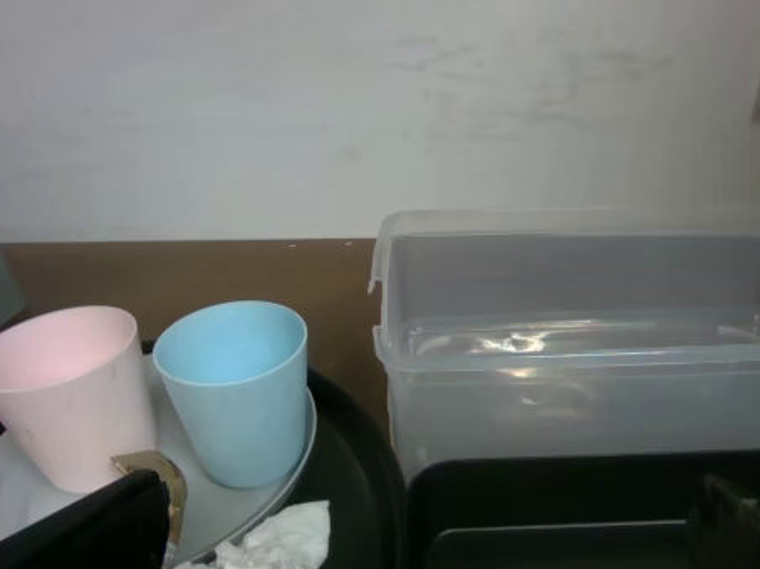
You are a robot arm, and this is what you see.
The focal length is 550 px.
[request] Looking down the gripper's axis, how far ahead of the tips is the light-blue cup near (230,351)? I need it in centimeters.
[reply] 20.5 cm
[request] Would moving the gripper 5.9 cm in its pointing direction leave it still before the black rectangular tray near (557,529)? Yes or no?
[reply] yes
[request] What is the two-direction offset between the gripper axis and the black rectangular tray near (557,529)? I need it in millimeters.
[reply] right by 69 mm; down by 157 mm
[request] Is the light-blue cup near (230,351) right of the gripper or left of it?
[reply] left
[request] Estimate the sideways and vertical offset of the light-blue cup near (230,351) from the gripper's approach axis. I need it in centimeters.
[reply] left by 11.5 cm; down by 8.9 cm
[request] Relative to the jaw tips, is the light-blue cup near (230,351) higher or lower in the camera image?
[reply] higher
